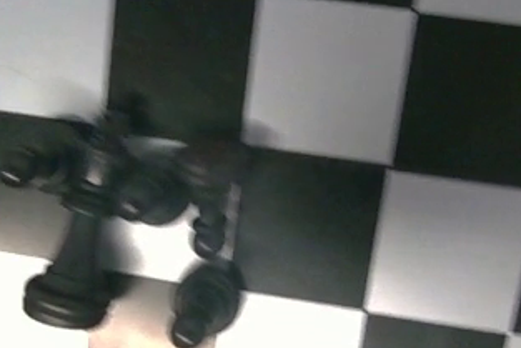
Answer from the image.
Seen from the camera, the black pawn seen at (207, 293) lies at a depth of 5.4 in.
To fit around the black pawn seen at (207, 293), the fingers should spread 0.5 in.
